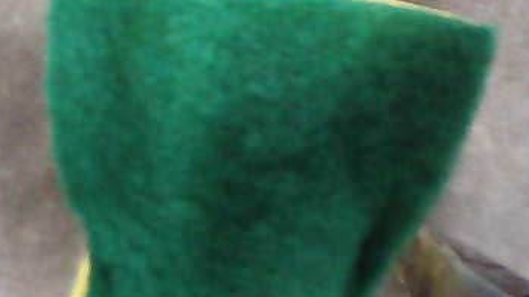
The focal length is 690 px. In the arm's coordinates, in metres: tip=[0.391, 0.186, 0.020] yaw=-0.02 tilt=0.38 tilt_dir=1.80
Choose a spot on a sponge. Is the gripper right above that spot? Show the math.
Sponge: at (256, 128)
Where the gripper would land: (168, 240)
Offset right in the image ≈ 0.016 m
Offset up in the image ≈ 0.023 m
Image right, in the arm's axes = (cos(yaw), sin(yaw)) = (cos(-0.02), sin(-0.02)) = (1.000, -0.020)
Image up, in the arm's axes = (-sin(yaw), cos(yaw)) = (0.020, 1.000)
Move = offset right * image right + offset up * image up = 0.016 * (1.000, -0.020) + 0.023 * (0.020, 1.000) = (0.016, 0.023) m
Goal = tip + move = (0.391, 0.186) + (0.016, 0.023) = (0.407, 0.209) m
Distance to move = sqrt(0.016^2 + 0.023^2) = 0.028 m
Lined up (within 0.02 m)? 0.028 >= 0.02, so no
